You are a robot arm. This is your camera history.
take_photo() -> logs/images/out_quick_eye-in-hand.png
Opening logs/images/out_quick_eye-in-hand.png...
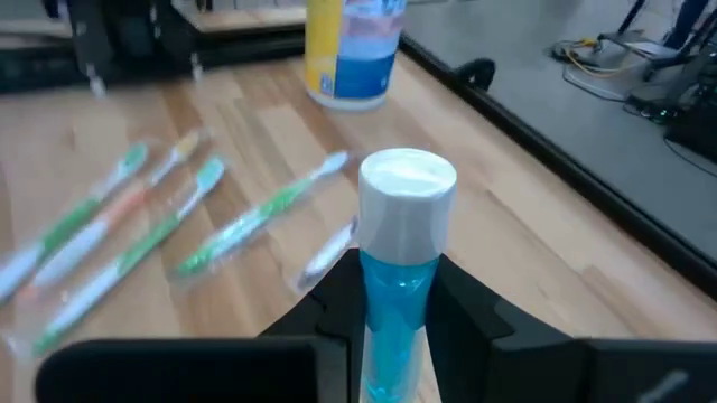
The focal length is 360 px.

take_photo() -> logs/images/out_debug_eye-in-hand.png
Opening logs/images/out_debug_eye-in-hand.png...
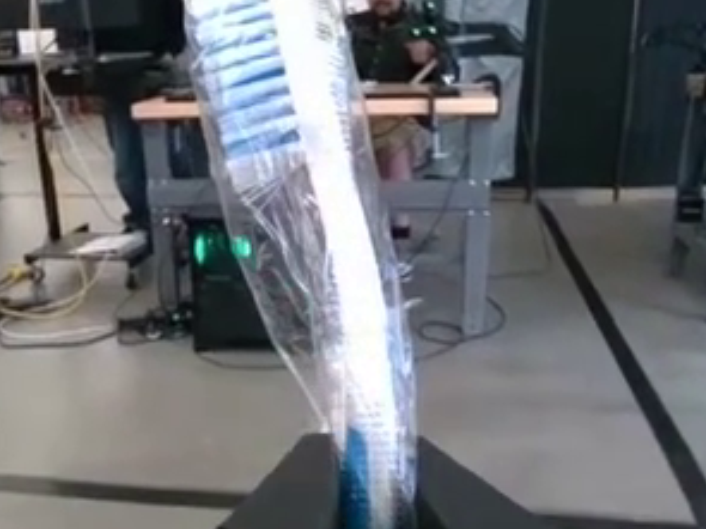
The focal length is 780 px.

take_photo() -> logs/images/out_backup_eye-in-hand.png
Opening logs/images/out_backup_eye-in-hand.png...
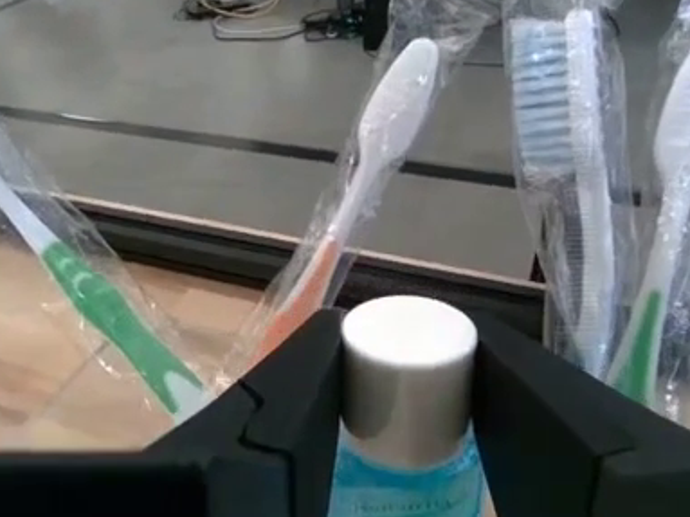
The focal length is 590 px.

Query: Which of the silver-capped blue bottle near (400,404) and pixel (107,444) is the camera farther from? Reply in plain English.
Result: Pixel (107,444) is further.
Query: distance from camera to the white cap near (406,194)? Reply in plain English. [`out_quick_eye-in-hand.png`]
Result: I'd say 0.076 metres.
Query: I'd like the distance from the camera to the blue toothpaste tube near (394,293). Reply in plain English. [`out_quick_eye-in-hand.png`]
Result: Close to 0.087 metres.
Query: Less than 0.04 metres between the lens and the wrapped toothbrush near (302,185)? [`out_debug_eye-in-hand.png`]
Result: nope
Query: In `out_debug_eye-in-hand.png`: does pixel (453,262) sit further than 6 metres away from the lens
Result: nope
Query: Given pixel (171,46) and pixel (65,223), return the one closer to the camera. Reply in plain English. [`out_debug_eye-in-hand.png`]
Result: Pixel (171,46) is in front.
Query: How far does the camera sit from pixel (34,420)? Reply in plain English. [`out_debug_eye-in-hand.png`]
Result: About 2.287 metres.
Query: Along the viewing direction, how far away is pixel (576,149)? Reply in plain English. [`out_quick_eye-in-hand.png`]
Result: The depth is 2.057 metres.
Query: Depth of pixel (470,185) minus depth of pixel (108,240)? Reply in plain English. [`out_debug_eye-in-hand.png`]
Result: I'd say -0.796 metres.
